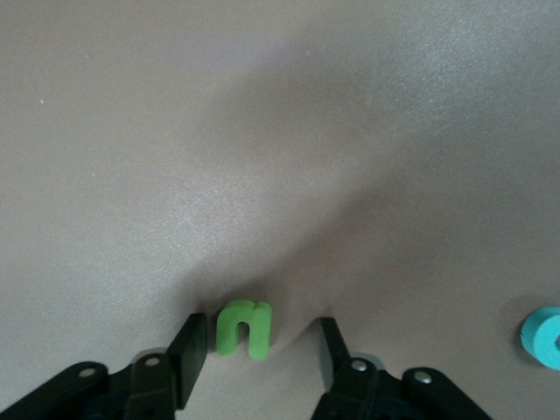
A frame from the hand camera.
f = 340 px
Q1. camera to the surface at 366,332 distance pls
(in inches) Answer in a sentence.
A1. The surface at 366,332 lies at roughly 6.0 in from the camera.

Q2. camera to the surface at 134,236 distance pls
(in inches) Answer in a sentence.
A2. The surface at 134,236 lies at roughly 5.9 in from the camera.

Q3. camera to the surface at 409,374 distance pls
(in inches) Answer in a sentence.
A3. The surface at 409,374 lies at roughly 4.2 in from the camera.

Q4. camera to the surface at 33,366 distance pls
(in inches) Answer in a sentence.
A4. The surface at 33,366 lies at roughly 6.3 in from the camera.

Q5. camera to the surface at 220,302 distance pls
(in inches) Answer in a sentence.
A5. The surface at 220,302 lies at roughly 6.0 in from the camera.

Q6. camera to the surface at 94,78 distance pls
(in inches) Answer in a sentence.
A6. The surface at 94,78 lies at roughly 5.6 in from the camera.

